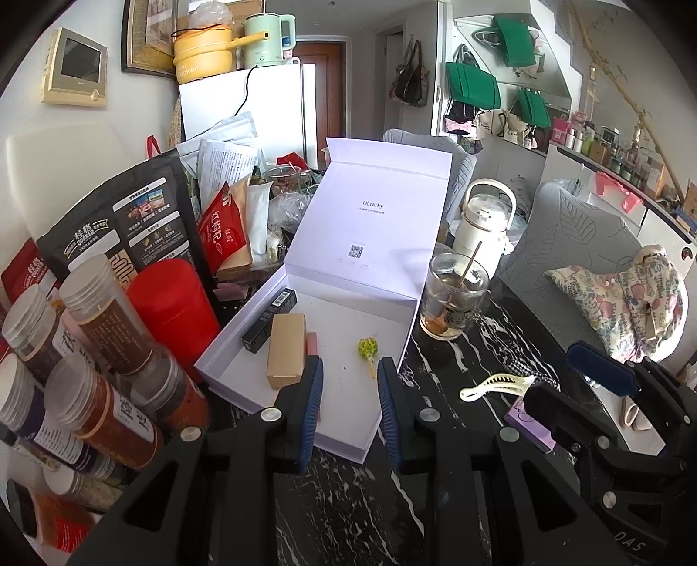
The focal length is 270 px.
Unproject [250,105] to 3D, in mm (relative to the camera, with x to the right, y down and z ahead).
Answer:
(-342, -672, 730)

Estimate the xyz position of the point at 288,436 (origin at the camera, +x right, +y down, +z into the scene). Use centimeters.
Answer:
(-1.8, 4.4, 7.3)

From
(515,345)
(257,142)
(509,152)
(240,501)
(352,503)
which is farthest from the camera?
(509,152)

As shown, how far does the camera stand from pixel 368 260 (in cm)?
39.3

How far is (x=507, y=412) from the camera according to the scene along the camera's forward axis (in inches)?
10.98

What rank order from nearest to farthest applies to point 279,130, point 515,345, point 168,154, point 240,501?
1. point 240,501
2. point 168,154
3. point 515,345
4. point 279,130

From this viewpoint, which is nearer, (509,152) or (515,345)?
(515,345)

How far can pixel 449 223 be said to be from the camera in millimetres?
570

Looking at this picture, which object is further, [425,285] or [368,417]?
[425,285]

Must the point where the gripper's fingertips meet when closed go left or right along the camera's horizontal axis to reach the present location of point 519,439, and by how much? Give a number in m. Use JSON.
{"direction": "right", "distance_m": 0.052}

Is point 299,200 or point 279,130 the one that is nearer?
point 299,200

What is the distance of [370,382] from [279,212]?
30.5 cm

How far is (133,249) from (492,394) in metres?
0.523

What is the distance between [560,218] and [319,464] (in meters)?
0.704

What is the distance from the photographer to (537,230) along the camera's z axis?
0.540m

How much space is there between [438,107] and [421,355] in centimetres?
192.8

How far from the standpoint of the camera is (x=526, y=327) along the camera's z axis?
399mm

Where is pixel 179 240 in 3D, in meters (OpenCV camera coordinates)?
(-0.239, -0.077, 0.323)

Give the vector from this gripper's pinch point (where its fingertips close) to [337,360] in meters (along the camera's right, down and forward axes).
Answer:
(-0.013, 0.054, 0.225)

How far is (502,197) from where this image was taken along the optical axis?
391mm

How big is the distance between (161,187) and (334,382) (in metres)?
0.355

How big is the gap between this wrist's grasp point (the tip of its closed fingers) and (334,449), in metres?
0.177

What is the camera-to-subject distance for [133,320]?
182mm

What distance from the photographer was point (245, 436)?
0.067 meters

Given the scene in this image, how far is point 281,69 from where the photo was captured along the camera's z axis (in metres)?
0.683

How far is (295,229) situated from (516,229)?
1.675 meters

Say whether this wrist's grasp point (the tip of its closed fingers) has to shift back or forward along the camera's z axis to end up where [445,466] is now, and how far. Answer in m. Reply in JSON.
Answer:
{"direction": "back", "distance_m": 0.075}
